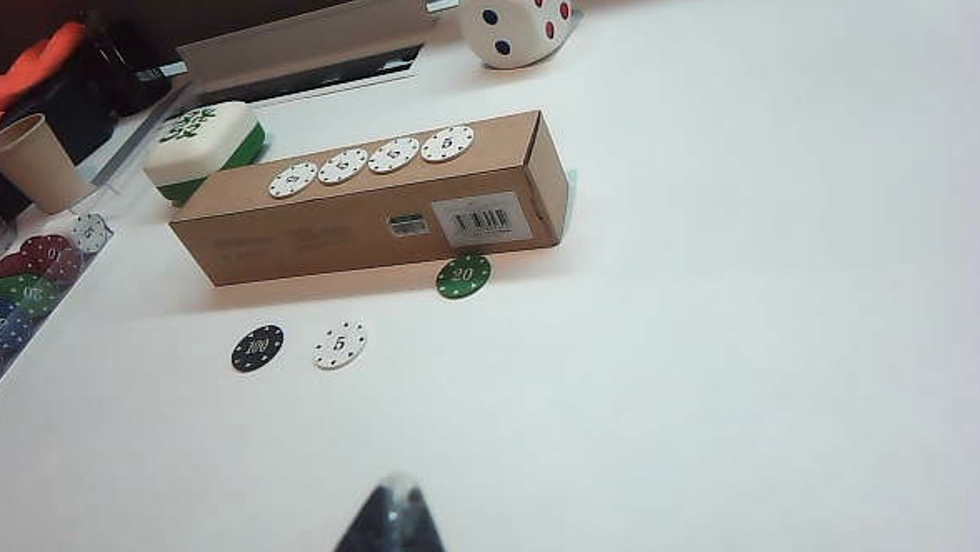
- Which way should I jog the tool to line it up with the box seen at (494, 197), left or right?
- right
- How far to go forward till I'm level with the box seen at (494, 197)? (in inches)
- 13.7 inches
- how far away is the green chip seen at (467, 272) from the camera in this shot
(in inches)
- 20.0 inches
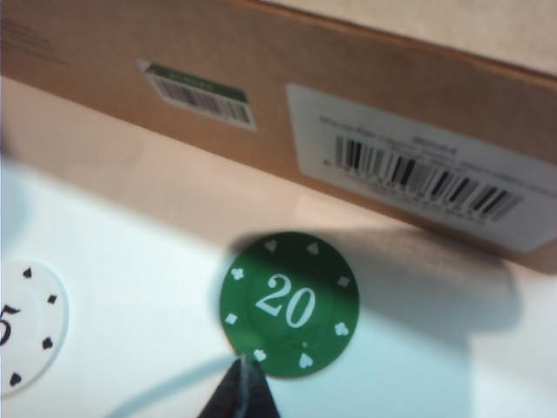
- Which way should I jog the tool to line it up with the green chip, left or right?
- right
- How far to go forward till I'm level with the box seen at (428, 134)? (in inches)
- 0.2 inches
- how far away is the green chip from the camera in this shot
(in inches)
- 4.3 inches
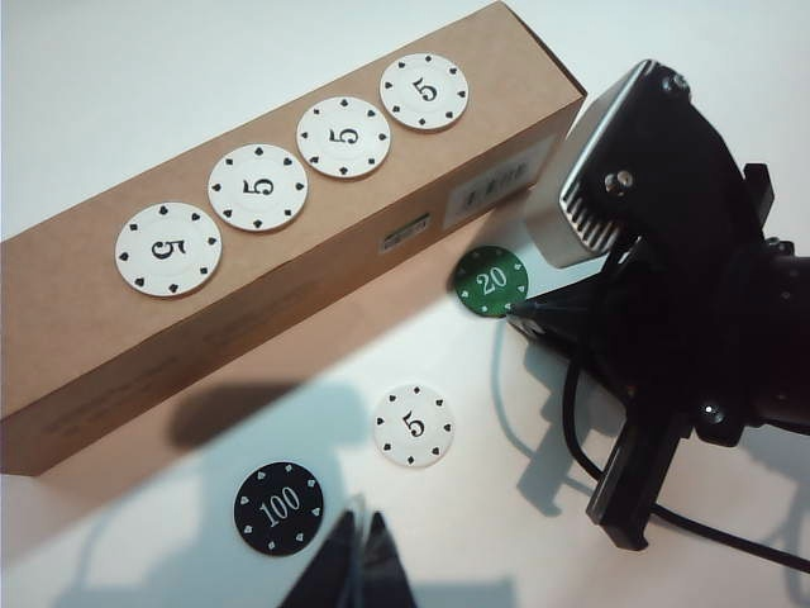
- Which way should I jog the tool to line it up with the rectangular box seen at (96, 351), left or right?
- left
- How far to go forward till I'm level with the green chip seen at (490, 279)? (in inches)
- 8.0 inches
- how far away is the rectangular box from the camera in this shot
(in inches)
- 8.2 inches
